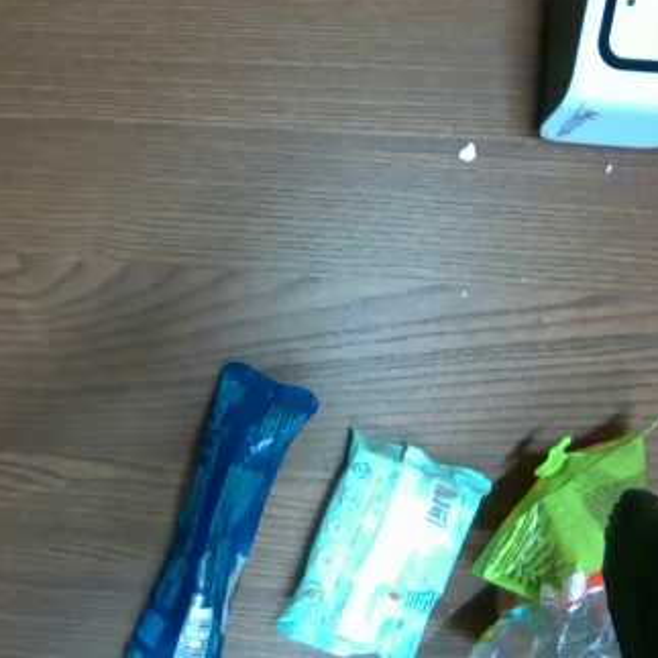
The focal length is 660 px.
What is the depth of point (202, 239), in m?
0.416
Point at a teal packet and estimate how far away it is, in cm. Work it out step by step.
Location: (404, 504)
Endpoints: (320, 530), (447, 579)
Size in pixels = √((447 − 320)² + (579 − 530)²) = 136 px
Physical size ≈ 7.5 cm
Distance = focal length × physical size ÷ size in pixels = 660 × 7.5 ÷ 136 = 36.4 cm
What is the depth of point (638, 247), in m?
0.411
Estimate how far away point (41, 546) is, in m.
0.406
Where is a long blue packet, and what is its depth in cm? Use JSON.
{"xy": [265, 410], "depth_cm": 37.7}
